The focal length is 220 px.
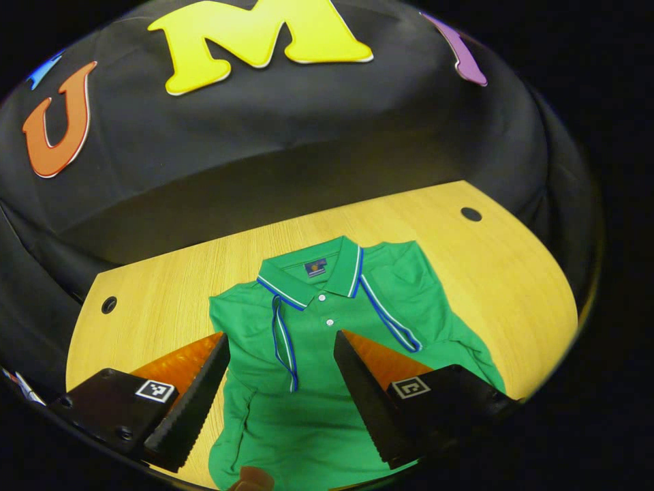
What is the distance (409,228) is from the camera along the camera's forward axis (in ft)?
1.204

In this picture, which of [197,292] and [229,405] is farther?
[197,292]

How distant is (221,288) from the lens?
1.041 ft

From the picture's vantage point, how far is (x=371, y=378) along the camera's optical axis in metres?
0.085

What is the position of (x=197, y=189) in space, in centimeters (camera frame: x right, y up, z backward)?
(-22.1, 11.6, -32.2)

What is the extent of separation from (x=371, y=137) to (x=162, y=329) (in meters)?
0.513

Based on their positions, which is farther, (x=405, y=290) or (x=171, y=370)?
(x=405, y=290)

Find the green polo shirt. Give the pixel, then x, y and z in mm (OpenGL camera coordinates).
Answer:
(319,381), at (0, -166, -194)

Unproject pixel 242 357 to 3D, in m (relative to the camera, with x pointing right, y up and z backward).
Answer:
(-0.096, -0.157, -0.219)

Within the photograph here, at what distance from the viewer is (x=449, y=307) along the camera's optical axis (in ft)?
0.777

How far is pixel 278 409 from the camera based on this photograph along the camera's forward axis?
16.5cm

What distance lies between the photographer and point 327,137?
326mm

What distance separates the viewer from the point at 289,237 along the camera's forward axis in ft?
1.311

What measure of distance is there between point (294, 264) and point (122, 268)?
0.455 m

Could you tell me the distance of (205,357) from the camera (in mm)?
92

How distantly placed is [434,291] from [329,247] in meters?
0.185

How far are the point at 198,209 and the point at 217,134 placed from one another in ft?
0.546

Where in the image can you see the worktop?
(503, 273)
